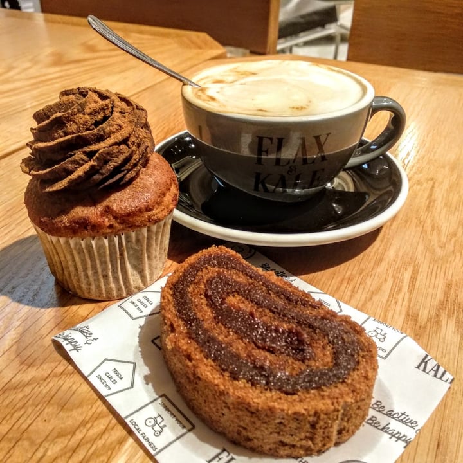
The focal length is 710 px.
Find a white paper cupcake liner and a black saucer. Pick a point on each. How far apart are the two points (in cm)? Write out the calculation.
White paper cupcake liner: pixel (108, 261), depth ≈ 34.1 cm
Black saucer: pixel (283, 217), depth ≈ 38.6 cm
Offset in the image plane ≈ 9.1 cm
Depth offset = 38.6 - 34.1 = 4.5 cm
Total distance = sqrt(offset in the image plane^2 + depth offset^2) = sqrt(9.1^2 + 4.5^2) = 10.2 cm
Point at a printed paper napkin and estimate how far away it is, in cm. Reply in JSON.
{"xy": [188, 439], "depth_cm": 28.4}
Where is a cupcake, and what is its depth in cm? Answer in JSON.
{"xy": [99, 193], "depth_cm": 33.0}
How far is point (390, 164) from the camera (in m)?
0.425
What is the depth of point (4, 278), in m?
0.358
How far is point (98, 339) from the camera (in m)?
0.319
